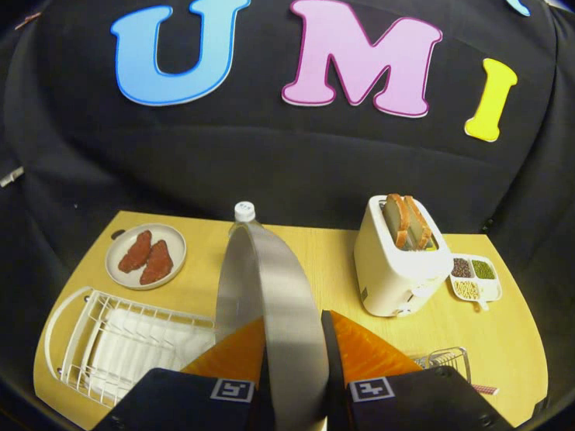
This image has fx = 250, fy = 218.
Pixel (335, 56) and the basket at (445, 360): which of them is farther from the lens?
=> pixel (335, 56)
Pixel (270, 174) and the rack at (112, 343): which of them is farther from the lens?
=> pixel (270, 174)
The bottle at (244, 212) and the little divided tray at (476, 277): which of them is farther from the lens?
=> the little divided tray
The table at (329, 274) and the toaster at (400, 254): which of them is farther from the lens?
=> the table
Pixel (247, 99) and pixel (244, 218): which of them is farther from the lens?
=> pixel (247, 99)
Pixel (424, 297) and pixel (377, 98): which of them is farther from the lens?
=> pixel (377, 98)
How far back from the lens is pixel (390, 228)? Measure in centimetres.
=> roughly 40.4 centimeters
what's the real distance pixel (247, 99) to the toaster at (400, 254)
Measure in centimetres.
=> roughly 45.5 centimeters
